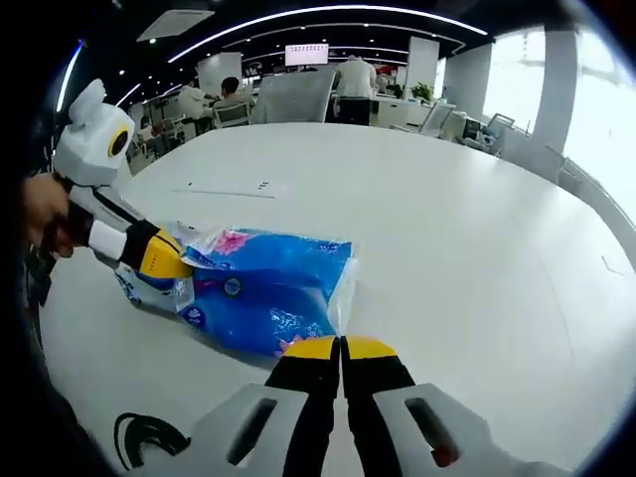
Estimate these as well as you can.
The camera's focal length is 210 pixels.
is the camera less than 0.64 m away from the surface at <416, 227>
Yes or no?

yes

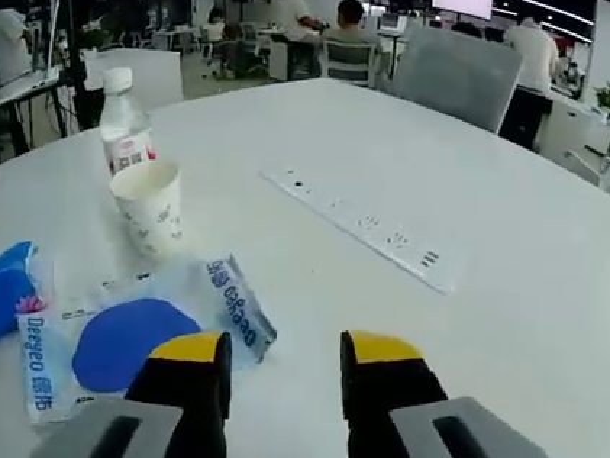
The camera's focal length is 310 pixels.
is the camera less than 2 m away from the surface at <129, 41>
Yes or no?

no

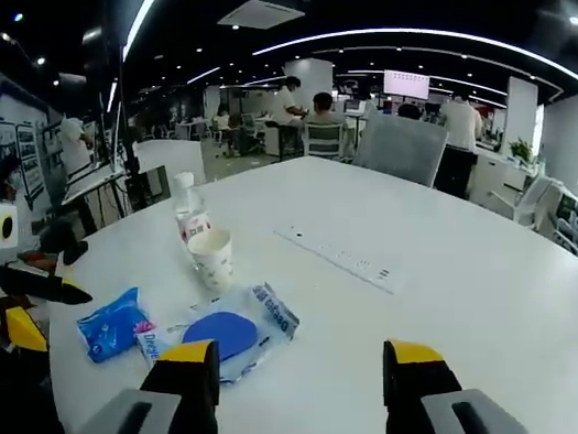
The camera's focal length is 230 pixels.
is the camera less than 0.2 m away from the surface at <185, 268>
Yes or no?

no

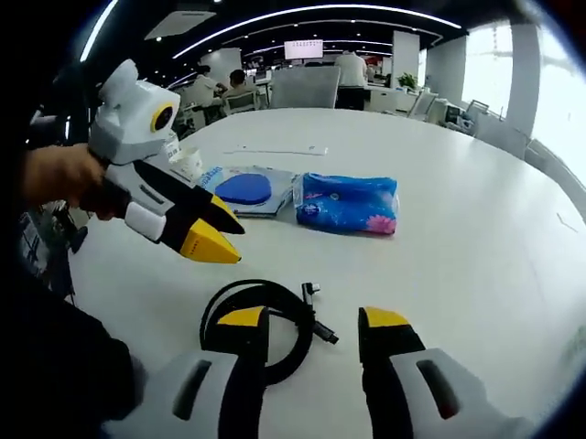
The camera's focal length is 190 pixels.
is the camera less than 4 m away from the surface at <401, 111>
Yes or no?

yes

